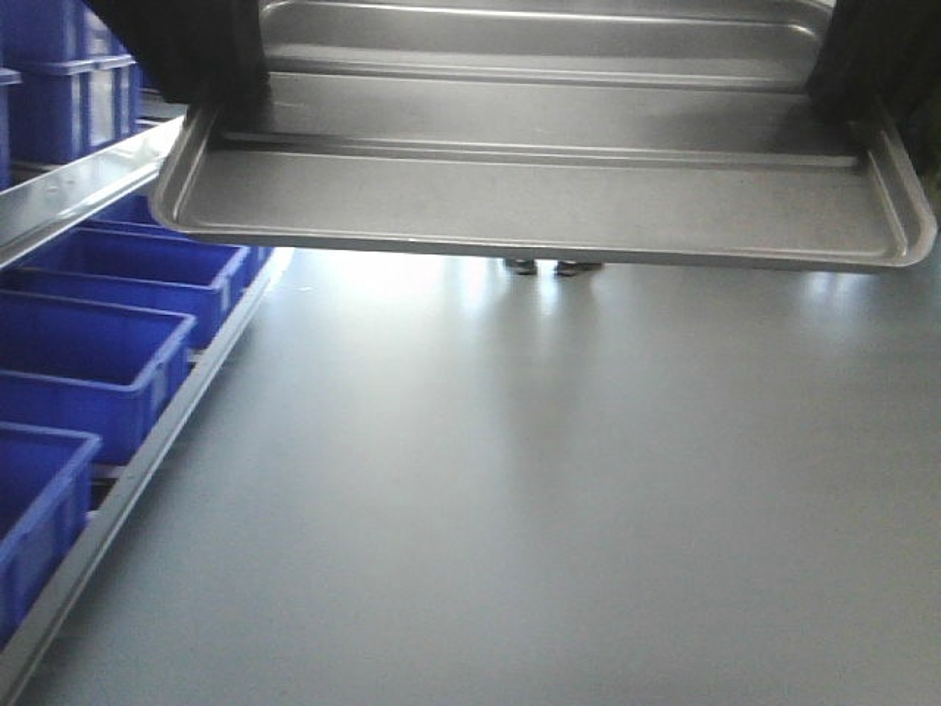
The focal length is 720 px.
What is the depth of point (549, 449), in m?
1.81
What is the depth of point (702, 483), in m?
1.64
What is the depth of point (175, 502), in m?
1.64
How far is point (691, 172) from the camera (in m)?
0.25
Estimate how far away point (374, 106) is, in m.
0.27
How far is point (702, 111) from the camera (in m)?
0.27
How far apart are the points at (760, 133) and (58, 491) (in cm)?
124.5
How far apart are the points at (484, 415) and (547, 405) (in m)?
0.19
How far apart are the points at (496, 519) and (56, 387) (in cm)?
88.7
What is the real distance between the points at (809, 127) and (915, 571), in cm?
140.9
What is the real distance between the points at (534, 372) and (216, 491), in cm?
100.0
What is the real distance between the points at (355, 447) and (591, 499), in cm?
61.9
